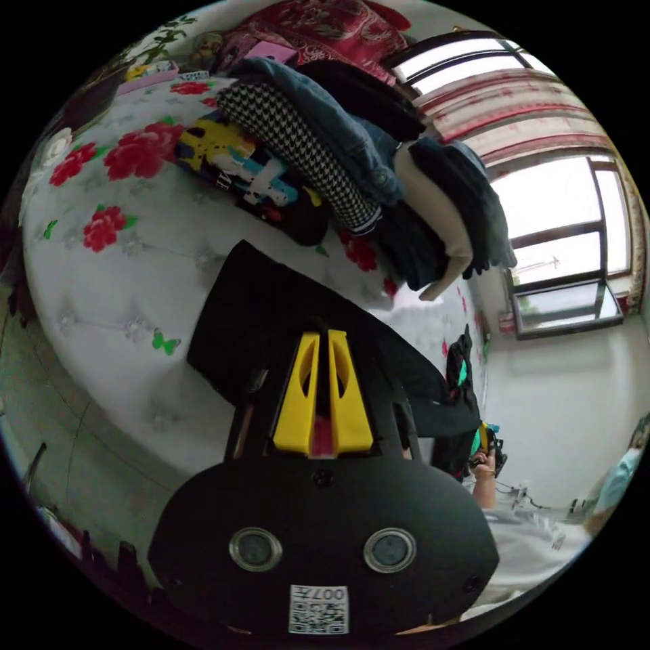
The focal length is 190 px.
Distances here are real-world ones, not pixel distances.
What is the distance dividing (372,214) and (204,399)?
45.8cm

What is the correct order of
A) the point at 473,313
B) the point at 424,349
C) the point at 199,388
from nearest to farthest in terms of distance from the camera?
1. the point at 199,388
2. the point at 424,349
3. the point at 473,313

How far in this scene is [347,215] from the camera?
33.9 cm

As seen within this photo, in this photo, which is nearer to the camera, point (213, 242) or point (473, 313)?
point (213, 242)

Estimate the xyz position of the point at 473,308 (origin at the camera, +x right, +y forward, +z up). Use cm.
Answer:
(150.1, 162.2, 22.8)

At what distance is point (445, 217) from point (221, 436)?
0.61 m

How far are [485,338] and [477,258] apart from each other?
7.340 ft

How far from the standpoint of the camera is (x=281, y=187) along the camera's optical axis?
0.843 ft

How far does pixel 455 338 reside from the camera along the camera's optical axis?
39.57 inches

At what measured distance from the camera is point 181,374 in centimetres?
21.5

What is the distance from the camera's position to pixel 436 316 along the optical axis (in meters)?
0.82

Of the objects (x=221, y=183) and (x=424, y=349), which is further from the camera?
(x=424, y=349)

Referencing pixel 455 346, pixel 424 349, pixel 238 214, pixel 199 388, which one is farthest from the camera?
pixel 455 346

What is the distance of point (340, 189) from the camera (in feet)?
0.90

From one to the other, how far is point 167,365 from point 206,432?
0.358 feet

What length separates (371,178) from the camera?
25.2 cm

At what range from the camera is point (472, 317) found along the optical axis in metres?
1.52

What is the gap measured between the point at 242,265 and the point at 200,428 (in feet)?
0.85

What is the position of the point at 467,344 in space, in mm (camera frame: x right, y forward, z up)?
(992, 1141, -98)

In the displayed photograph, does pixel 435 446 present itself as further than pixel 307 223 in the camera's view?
Yes

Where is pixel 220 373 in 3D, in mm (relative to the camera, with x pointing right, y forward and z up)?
(-154, 243, -61)

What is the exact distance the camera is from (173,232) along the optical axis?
0.22 metres

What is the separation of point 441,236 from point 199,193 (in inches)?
21.22
